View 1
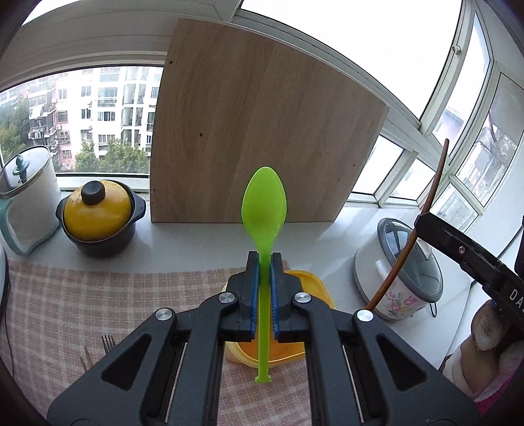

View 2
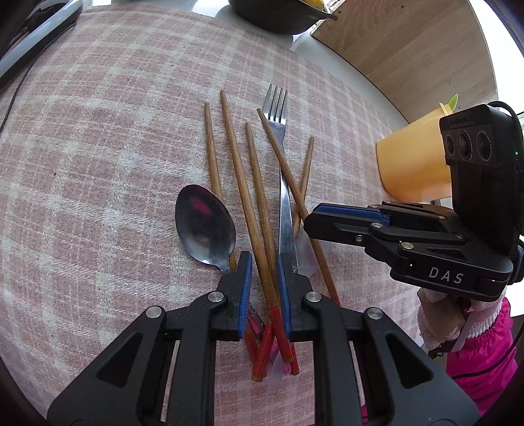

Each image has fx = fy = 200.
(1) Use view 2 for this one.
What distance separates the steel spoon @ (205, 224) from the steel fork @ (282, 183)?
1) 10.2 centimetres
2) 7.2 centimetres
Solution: 2)
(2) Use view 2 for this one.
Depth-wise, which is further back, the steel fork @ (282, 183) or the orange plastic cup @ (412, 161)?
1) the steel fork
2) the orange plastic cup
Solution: 2)
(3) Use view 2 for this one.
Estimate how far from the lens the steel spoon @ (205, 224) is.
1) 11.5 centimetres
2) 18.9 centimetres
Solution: 1)
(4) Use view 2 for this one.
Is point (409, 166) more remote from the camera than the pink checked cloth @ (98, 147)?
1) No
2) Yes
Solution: 2)
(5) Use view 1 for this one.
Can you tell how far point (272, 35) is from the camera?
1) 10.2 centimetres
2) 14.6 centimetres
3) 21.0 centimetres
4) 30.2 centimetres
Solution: 4)
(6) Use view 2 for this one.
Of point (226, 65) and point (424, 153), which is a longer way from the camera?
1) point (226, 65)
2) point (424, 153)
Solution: 2)
